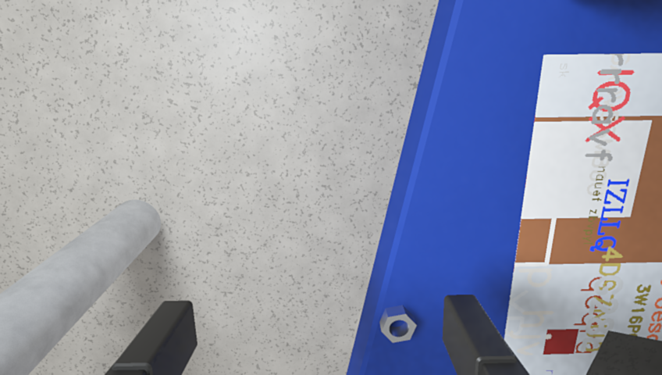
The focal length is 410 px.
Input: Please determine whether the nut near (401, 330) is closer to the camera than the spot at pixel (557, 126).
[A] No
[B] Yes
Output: A
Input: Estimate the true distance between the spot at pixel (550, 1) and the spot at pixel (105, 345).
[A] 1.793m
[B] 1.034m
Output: B
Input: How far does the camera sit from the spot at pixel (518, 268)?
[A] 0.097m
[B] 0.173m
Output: B
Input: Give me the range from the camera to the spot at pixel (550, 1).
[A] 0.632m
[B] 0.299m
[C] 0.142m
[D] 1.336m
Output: C
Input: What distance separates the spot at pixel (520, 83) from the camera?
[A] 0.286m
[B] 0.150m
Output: B
